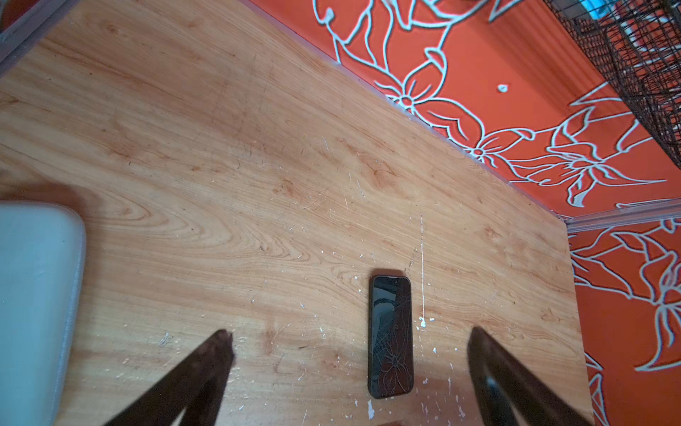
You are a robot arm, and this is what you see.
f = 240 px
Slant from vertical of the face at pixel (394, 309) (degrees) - 85 deg
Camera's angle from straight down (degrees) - 30 deg
